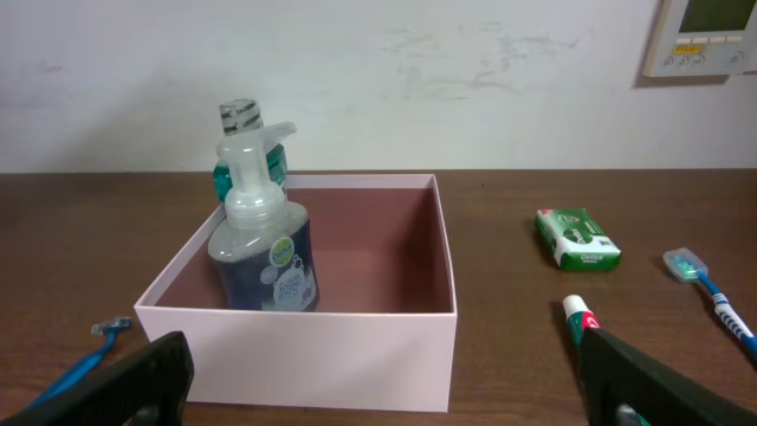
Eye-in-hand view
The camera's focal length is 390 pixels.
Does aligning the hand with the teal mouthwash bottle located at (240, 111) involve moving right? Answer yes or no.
no
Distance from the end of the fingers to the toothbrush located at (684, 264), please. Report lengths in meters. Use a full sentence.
The straight-line distance between the gripper tips and the toothbrush located at (684, 264) is 0.408 m.
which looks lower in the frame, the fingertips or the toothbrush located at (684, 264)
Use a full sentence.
The fingertips are lower in the frame.
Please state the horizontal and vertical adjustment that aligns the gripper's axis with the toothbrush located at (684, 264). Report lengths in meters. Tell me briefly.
Go 0.299 m to the right and 0.129 m down.
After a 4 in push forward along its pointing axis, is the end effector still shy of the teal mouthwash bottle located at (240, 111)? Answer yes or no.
yes
